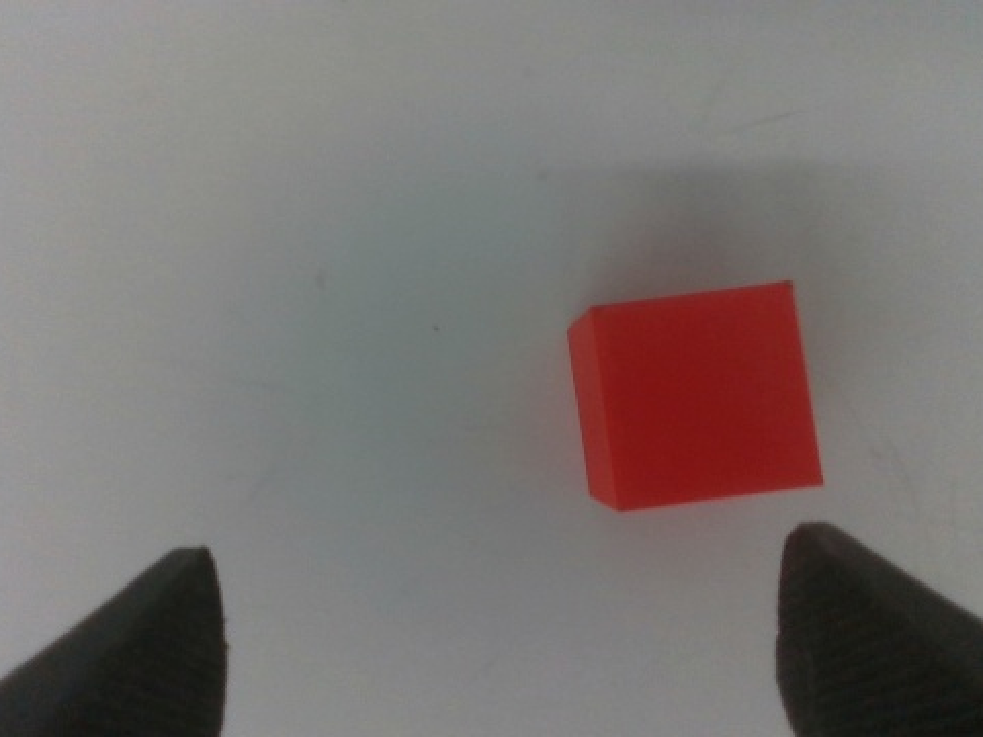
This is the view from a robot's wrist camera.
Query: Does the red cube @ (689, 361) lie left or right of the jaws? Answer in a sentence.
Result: Pretty sure it's right.
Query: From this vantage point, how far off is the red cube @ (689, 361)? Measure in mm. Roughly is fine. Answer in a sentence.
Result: It's 222 mm away.
